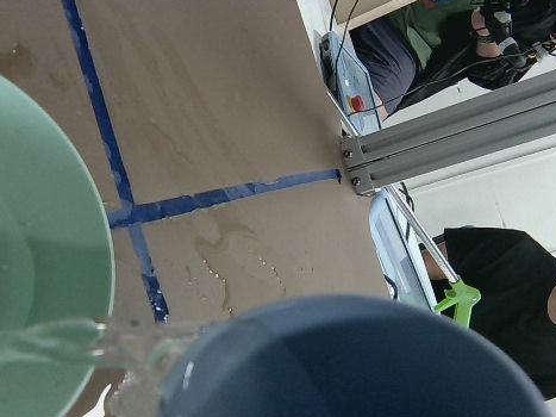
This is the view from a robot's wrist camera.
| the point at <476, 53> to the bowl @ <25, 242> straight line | 155.5 centimetres |
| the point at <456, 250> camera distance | 151.0 centimetres |
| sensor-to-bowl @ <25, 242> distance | 20.2 centimetres |
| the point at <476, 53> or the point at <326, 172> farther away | the point at <476, 53> |
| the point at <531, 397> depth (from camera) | 20.3 centimetres |
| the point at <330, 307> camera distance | 23.6 centimetres |
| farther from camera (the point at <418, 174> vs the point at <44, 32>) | the point at <418, 174> |
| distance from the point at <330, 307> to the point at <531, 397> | 8.2 centimetres |
